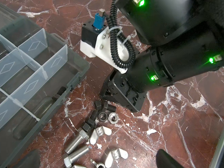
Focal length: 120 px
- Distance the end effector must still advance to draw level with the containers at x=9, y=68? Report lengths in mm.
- It's 176 mm.
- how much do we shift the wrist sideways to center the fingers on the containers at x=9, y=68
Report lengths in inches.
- 7.2 in left, more or less.
